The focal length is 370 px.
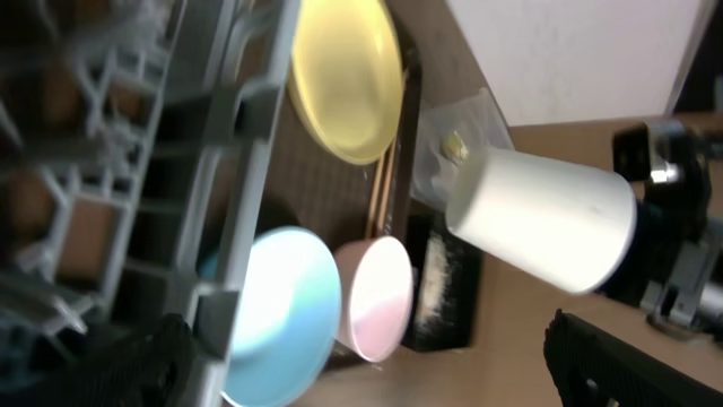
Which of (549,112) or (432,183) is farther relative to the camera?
(549,112)

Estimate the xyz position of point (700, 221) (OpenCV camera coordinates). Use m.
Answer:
(0.195, 0.010, 0.210)

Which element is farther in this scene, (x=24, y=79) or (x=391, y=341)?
(x=391, y=341)

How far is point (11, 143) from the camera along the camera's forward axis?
161 mm

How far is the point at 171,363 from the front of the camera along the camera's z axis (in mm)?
89

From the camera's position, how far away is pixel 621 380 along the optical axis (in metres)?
0.066

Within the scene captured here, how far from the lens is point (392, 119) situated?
44.0 cm

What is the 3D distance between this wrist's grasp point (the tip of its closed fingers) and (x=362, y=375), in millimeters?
366

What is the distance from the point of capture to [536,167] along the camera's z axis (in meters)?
0.205

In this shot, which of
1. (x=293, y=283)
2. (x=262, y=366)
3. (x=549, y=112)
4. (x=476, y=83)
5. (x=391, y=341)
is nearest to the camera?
(x=262, y=366)

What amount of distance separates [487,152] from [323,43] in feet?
0.684

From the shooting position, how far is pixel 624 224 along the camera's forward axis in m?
0.193

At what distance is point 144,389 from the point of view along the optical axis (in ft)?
0.266

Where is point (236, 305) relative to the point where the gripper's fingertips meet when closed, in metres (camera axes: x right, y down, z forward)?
(-0.054, 0.010, 0.062)

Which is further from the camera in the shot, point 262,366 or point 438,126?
point 438,126

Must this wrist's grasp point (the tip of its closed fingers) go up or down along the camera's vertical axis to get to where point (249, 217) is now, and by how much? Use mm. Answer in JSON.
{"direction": "up", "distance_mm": 28}

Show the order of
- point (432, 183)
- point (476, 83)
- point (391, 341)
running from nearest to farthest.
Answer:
point (391, 341), point (432, 183), point (476, 83)

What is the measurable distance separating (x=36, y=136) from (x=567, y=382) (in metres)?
0.227

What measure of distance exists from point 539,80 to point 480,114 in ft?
1.291

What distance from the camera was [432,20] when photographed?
557mm

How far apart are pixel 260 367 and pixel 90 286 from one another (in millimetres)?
128

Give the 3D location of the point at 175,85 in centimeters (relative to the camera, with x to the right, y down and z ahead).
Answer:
(-10.5, -6.6, 20.2)

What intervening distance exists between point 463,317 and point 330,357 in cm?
38.1

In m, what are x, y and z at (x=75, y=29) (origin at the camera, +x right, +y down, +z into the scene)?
(-0.142, -0.086, 0.179)

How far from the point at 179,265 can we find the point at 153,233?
0.106ft

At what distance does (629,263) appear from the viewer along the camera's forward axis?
224mm

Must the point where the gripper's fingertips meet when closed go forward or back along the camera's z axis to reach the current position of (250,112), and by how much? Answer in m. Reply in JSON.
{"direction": "forward", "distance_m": 0.078}
